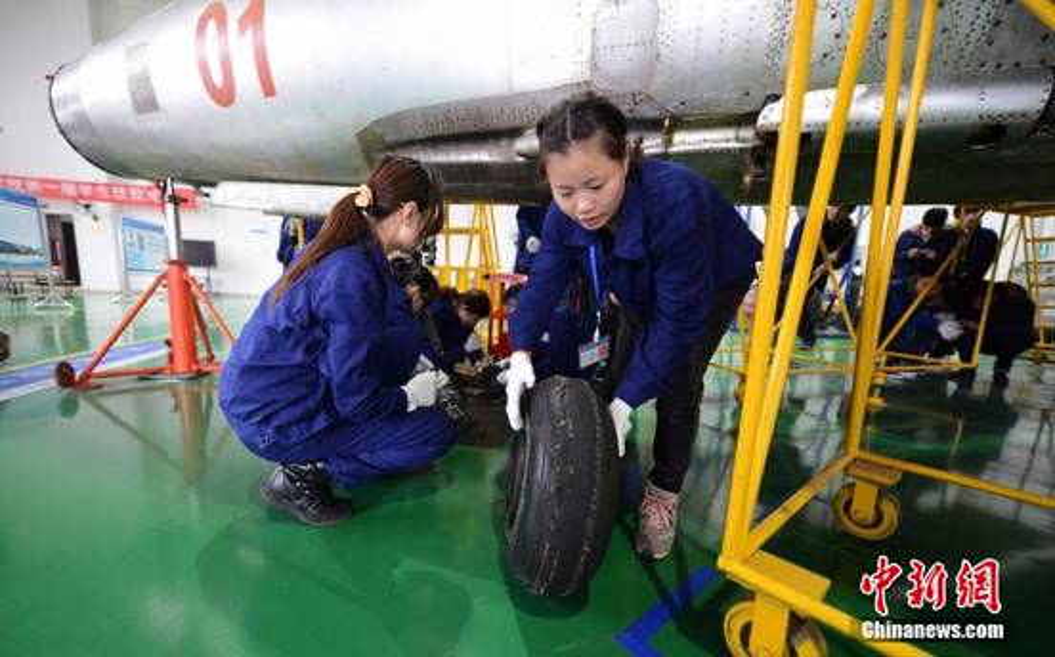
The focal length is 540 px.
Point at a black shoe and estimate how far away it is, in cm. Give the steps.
Pixel: (304, 493)
Edges: (268, 476), (350, 516)
Span in pixels = √((350 − 268)² + (516 − 476)²) = 91 px
Real span ≈ 23.2 cm
Depth = focal length × real span / span in pixels = 540 × 23.2 / 91 = 137.7 cm
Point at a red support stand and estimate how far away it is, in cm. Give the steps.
Pixel: (176, 319)
Edges: (134, 375), (178, 197)
Span in pixels = √((178 − 134)² + (375 − 197)²) = 183 px
Real span ≈ 86.0 cm
Depth = focal length × real span / span in pixels = 540 × 86.0 / 183 = 253.8 cm
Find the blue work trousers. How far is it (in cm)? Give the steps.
Pixel: (369, 445)
Edges: (257, 455), (453, 436)
Span in pixels = √((453 − 257)² + (455 − 436)²) = 197 px
Real span ≈ 50.8 cm
Depth = focal length × real span / span in pixels = 540 × 50.8 / 197 = 139.2 cm
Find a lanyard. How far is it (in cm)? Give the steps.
Pixel: (597, 291)
Edges: (593, 245), (599, 337)
Span in pixels = √((599 − 593)² + (337 − 245)²) = 92 px
Real span ≈ 23.2 cm
Depth = focal length × real span / span in pixels = 540 × 23.2 / 92 = 136.2 cm
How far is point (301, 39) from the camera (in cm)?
155.3
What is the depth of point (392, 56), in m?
1.474
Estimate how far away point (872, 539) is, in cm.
135.6
